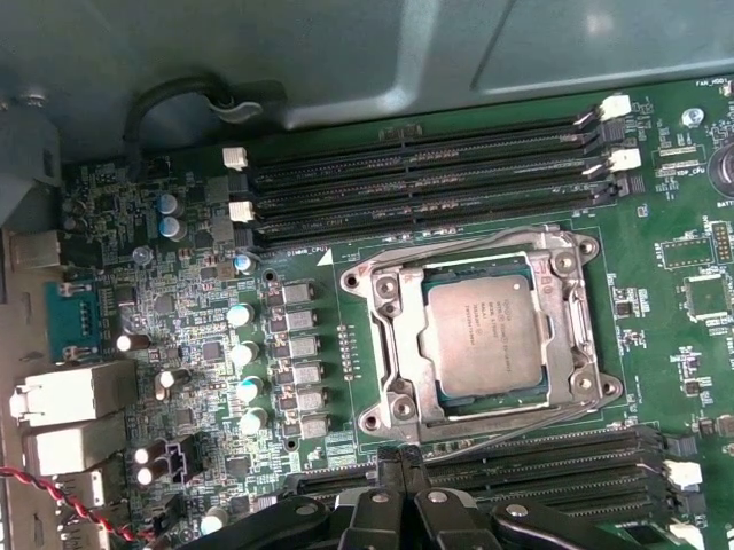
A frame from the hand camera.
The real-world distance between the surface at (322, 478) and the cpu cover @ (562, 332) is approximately 0.11 m.
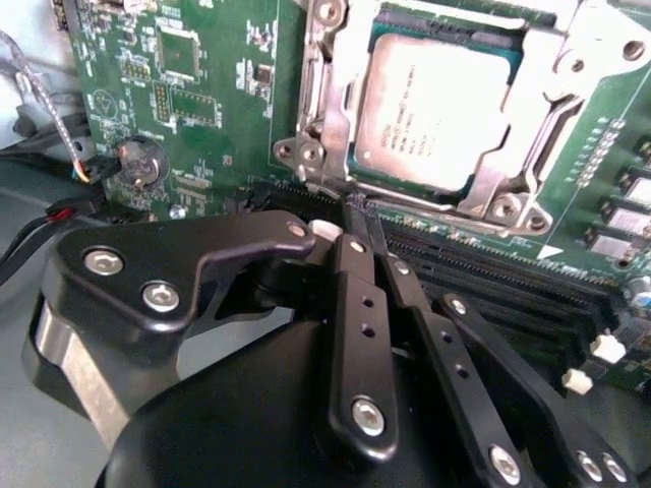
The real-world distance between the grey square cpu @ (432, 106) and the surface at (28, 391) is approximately 0.16 m.
